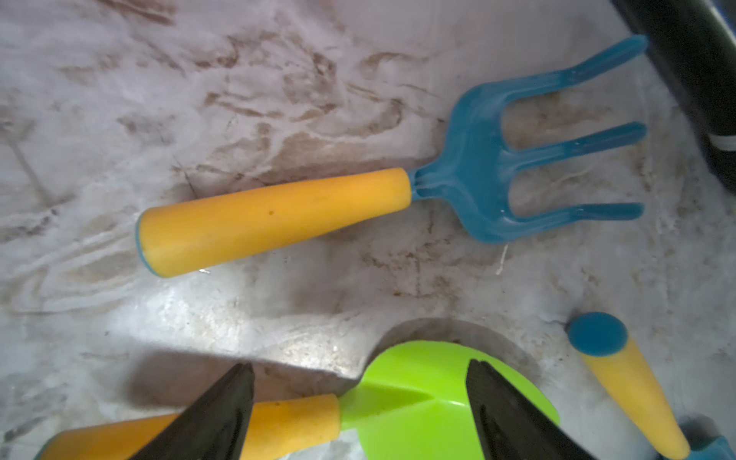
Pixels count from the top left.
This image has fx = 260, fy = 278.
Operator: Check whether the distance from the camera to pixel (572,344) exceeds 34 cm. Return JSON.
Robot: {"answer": false}
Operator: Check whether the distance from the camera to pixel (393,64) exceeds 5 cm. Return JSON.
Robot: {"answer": true}
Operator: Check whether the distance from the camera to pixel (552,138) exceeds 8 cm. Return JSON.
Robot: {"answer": true}
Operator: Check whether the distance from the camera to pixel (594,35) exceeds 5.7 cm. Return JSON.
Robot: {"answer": true}
